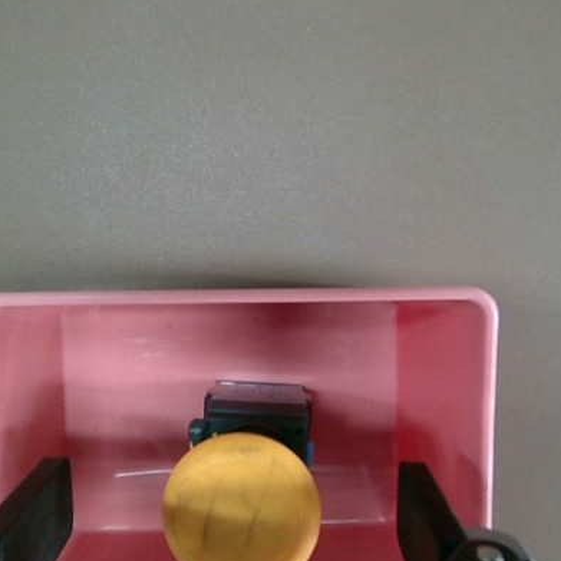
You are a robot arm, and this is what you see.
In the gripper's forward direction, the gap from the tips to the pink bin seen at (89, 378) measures 4.8cm.
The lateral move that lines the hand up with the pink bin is 5.9cm left.
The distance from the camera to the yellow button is 13.0cm.
